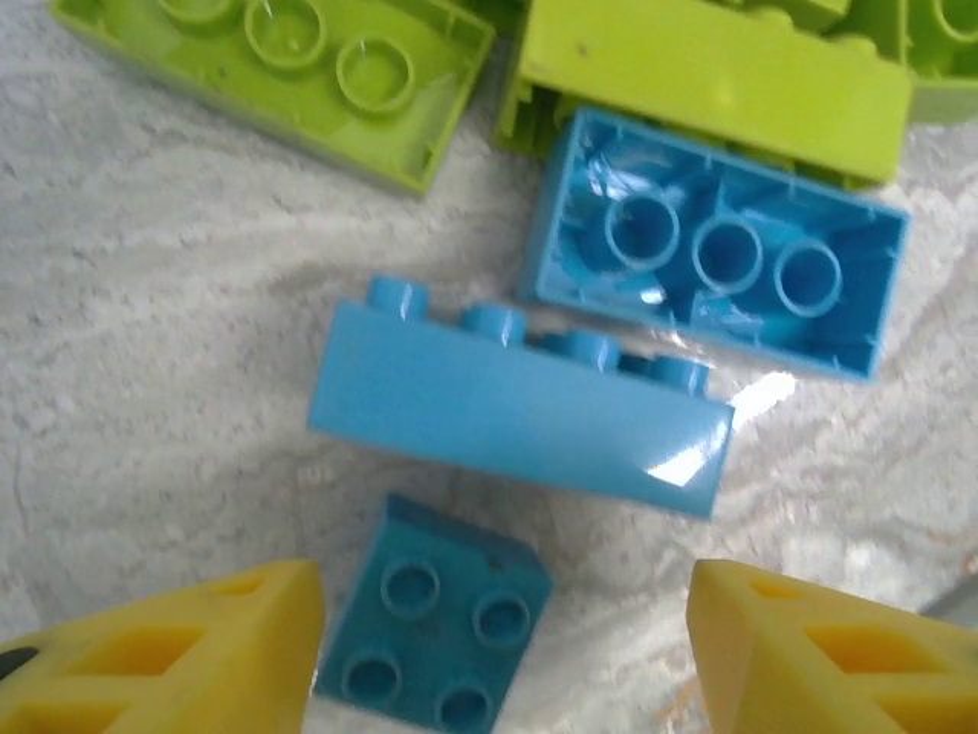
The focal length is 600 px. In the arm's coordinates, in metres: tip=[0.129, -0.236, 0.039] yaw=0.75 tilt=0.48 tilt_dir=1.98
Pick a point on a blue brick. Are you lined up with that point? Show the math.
Blue brick: pixel (430, 641)
Where the gripper would land: (498, 579)
Error right in the picture ~ -0.012 m
Error up in the picture ~ -0.010 m
Picture right, in the arm's axes = (cos(yaw), sin(yaw)) = (cos(0.75), sin(0.75)) = (0.732, 0.682)
Picture up, in the arm's axes = (-sin(yaw), cos(yaw)) = (-0.682, 0.732)
Move = error right * picture right + error up * picture up = -0.012 * (0.732, 0.682) + (-0.010) * (-0.682, 0.732) = (-0.002, -0.016) m
Target = tip + move = (0.129, -0.236) + (-0.002, -0.016) = (0.127, -0.252) m
Length of the move = sqrt((-0.002)**2 + (-0.016)**2) = 0.016 m
Lined up (within 0.02 m)? 0.016 < 0.02, so yes
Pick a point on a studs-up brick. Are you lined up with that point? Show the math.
Studs-up brick: pixel (566, 412)
Where the gripper would land: (498, 579)
Error right in the picture ~ 0.009 m
Error up in the picture ~ 0.029 m
Picture right, in the arm's axes = (cos(yaw), sin(yaw)) = (cos(0.75), sin(0.75)) = (0.732, 0.682)
Picture up, in the arm's axes = (-sin(yaw), cos(yaw)) = (-0.682, 0.732)
Move = error right * picture right + error up * picture up = 0.009 * (0.732, 0.682) + 0.029 * (-0.682, 0.732) = (-0.013, 0.027) m
Target = tip + move = (0.129, -0.236) + (-0.013, 0.027) = (0.116, -0.209) m
Length of the move = sqrt((-0.013)**2 + 0.027**2) = 0.030 m
Lined up (within 0.02 m)? 0.030 >= 0.02, so no
